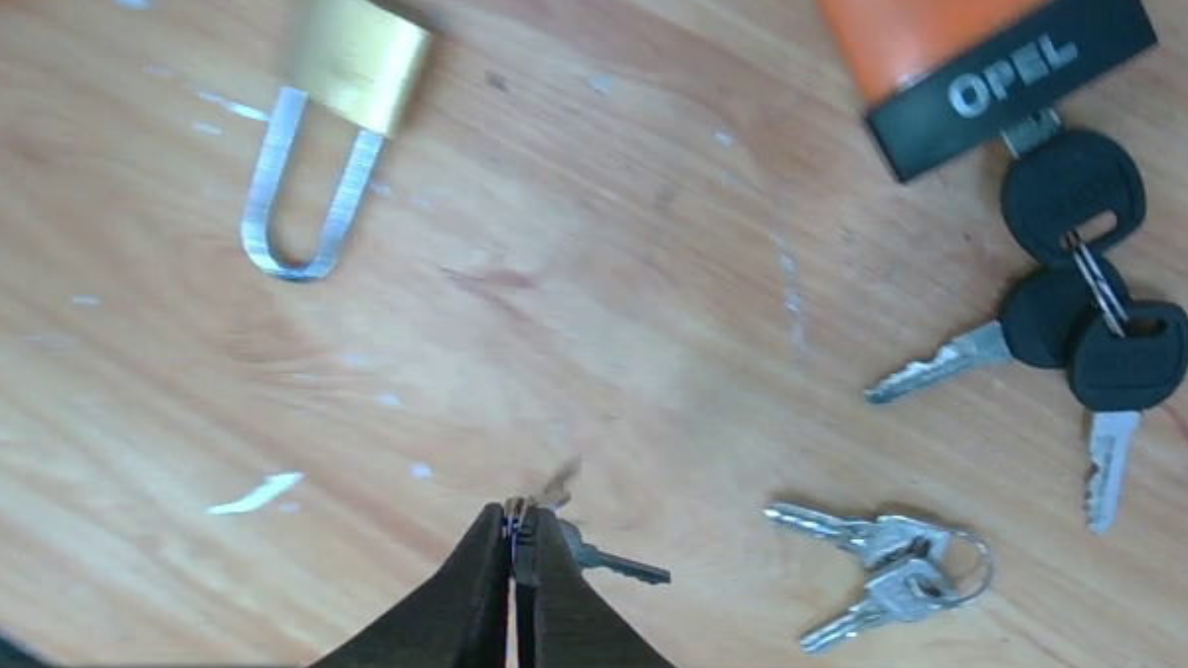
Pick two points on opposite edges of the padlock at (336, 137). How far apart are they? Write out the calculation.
Actual size: about 2.9 cm
Opposite edges: (271, 114), (379, 153)
Size in the image = sqrt((379 - 271)^2 + (153 - 114)^2) = 115 px
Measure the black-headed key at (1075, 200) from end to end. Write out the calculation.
Actual size: about 2.3 cm
Opposite edges: (1042, 145), (1105, 250)
Size in the image = sqrt((1105 - 1042)^2 + (250 - 145)^2) = 122 px
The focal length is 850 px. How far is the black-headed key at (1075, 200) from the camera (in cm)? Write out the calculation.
Depth = focal length * actual size / size in the image = 850 * 2.3 / 122 = 16.0 cm
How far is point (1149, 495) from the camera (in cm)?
18.6
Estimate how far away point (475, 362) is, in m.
0.216
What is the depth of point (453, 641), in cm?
8.7
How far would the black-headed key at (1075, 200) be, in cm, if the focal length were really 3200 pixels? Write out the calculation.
Depth = focal length * actual size / size in the image = 3200 * 2.3 / 122 = 60.3 cm
